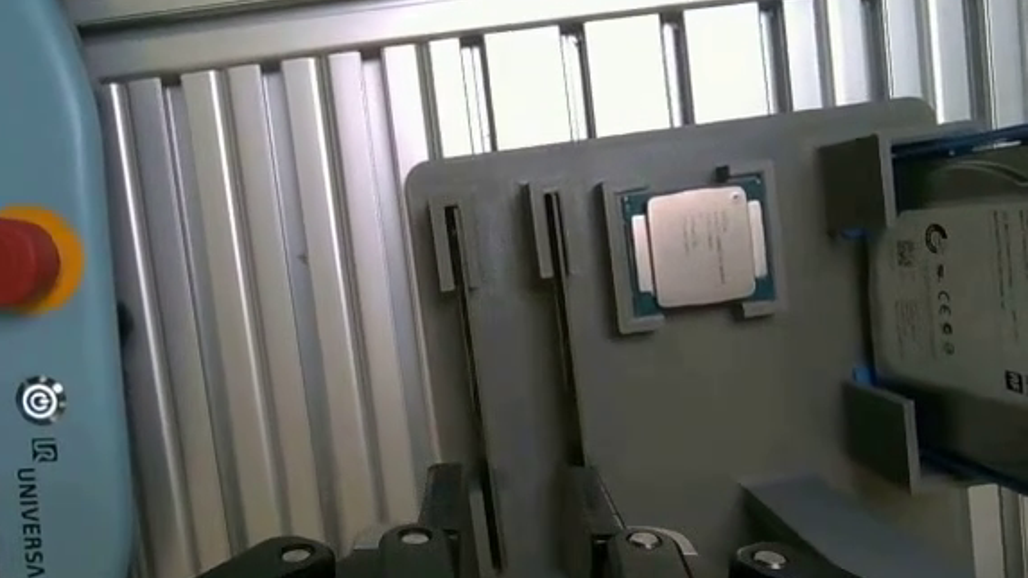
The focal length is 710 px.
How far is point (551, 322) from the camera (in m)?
0.28
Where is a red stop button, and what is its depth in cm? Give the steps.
Location: (6, 259)
Edges: (6, 219), (6, 307)
Size in the image = 307 − 219 = 88 px
True size ≈ 2.8 cm
Distance from the camera = focal length × true size ÷ size in the image = 710 × 2.8 ÷ 88 = 22.6 cm
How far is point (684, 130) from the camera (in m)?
0.28
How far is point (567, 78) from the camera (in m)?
0.28
